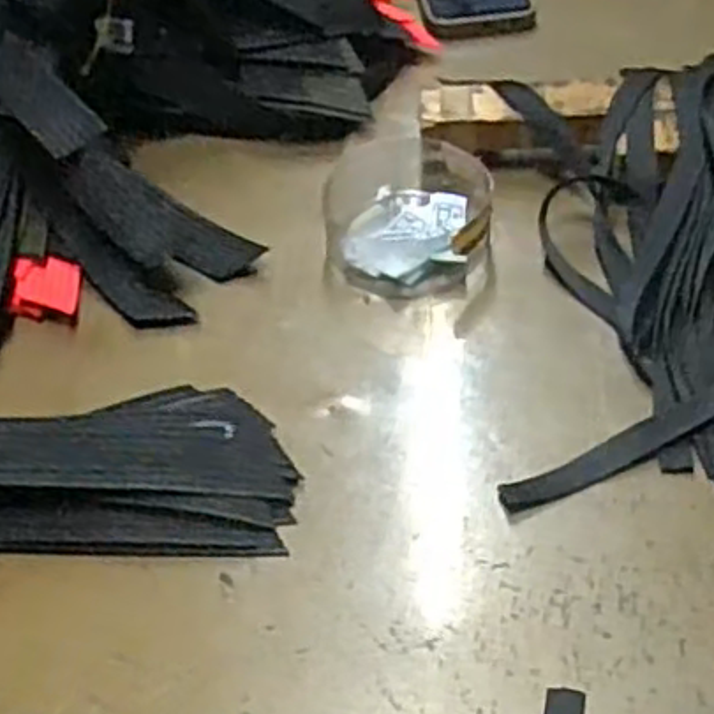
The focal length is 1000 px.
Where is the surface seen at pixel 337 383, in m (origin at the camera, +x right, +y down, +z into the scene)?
(-0.010, 0.015, 0.544)

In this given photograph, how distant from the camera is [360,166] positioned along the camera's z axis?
666mm

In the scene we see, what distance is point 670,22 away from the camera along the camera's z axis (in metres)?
0.779

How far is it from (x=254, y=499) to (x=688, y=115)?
34.6 centimetres

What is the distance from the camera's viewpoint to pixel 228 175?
0.667m

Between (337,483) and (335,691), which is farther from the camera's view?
(337,483)

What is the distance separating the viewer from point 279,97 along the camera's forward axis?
68.9 cm

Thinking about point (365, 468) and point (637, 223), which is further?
point (637, 223)

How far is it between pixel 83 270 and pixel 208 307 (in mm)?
79

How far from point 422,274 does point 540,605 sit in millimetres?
221

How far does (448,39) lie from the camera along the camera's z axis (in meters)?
0.759

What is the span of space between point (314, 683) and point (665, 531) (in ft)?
0.592

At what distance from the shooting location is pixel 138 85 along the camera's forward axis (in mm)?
652

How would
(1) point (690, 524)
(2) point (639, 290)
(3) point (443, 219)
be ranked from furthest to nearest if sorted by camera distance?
(3) point (443, 219)
(2) point (639, 290)
(1) point (690, 524)

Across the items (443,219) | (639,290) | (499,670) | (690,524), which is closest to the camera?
(499,670)

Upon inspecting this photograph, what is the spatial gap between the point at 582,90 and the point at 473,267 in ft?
0.461

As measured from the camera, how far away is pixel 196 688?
43.3 centimetres

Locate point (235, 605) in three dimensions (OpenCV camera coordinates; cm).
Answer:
(-5.6, 11.5, 45.9)

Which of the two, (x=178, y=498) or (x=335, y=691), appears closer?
(x=335, y=691)

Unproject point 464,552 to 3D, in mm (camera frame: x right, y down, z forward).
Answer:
(51, 93, 464)

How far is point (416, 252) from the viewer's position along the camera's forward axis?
0.598 metres

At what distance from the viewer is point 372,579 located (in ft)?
1.512

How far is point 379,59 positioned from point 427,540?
38.2 cm
